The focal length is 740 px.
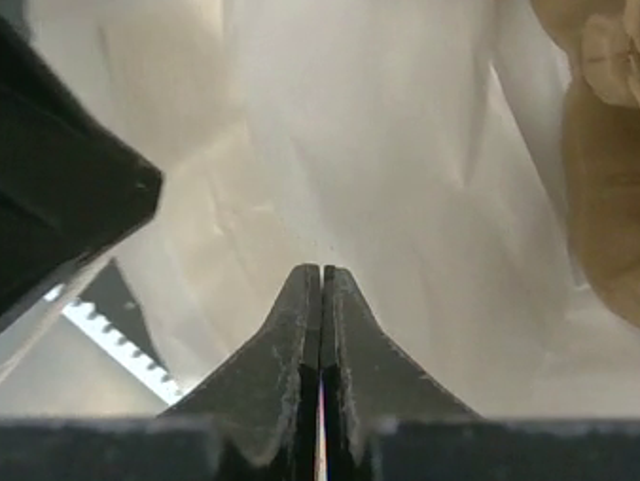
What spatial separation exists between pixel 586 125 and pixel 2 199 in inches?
10.16

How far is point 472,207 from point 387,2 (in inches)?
3.78

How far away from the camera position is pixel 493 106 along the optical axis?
0.33 metres

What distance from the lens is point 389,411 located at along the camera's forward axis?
80mm

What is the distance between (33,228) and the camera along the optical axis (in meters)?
0.14

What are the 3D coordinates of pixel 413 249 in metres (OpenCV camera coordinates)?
(0.038, 0.003, 0.297)

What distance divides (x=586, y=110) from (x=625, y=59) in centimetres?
6.1

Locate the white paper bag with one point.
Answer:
(298, 44)

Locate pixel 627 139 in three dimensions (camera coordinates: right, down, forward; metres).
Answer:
(0.131, -0.043, 0.309)

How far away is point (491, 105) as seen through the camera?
0.33 metres

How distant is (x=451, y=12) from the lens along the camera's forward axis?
0.992 ft

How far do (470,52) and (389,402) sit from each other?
0.26 metres

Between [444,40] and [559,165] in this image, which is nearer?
[444,40]

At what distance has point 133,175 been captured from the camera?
0.17 meters

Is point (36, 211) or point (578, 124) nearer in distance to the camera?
point (36, 211)

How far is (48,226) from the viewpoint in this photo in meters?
0.15

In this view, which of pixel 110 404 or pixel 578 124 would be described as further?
pixel 110 404

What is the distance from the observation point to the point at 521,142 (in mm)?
338
